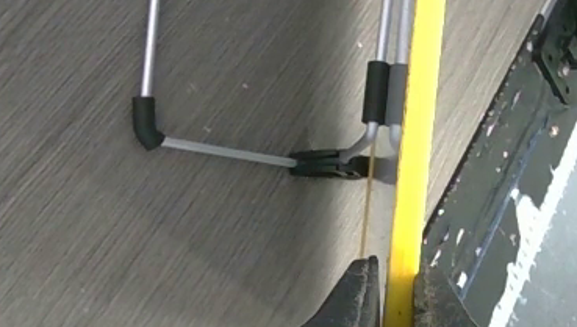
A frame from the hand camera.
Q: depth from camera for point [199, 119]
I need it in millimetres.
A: 367 mm
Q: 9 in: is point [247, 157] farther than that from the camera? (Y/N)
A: Y
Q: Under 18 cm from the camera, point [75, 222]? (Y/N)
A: N
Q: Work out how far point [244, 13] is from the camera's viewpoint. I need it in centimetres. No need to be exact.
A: 39 cm
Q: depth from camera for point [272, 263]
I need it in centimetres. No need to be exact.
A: 39 cm
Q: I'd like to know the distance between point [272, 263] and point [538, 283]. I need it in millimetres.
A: 292 mm
